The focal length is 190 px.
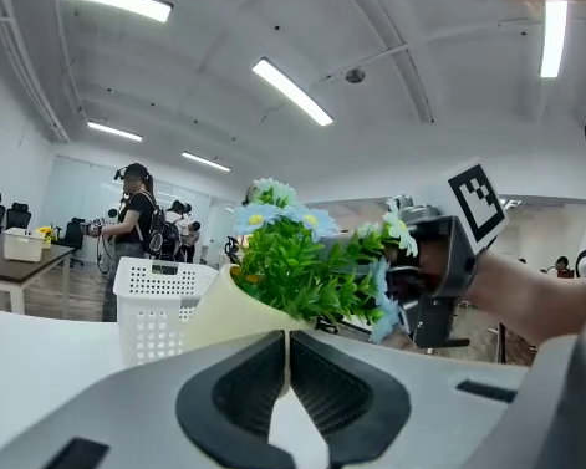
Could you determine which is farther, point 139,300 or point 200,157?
point 200,157

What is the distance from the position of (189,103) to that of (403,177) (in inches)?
170.21

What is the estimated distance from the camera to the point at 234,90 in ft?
9.234

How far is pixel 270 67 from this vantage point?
1494 mm

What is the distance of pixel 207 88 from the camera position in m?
2.771

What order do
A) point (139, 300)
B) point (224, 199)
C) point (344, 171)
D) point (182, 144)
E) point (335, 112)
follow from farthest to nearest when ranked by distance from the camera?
point (224, 199) > point (182, 144) > point (344, 171) > point (335, 112) > point (139, 300)

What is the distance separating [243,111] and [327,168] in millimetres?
2128

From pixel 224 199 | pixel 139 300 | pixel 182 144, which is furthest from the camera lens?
pixel 224 199

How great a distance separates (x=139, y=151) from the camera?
3888 millimetres

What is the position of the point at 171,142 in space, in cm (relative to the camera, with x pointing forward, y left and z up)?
(435.6, 334.9, 258.7)

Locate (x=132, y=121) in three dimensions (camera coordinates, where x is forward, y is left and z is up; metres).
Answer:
(3.375, 3.952, 2.871)

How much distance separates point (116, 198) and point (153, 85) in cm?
288.9

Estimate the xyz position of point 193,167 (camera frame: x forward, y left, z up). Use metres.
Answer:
(4.901, 2.870, 1.974)

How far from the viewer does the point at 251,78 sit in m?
2.550

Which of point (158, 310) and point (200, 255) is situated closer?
point (158, 310)

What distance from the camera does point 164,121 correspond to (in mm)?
3458

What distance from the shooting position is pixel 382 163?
2985 mm

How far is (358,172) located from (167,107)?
4.292 metres

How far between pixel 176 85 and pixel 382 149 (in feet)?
12.968

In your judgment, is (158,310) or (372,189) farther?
(372,189)

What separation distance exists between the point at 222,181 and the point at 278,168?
1871 millimetres

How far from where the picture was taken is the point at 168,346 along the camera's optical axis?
221 millimetres

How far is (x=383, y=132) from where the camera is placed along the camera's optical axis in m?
2.968
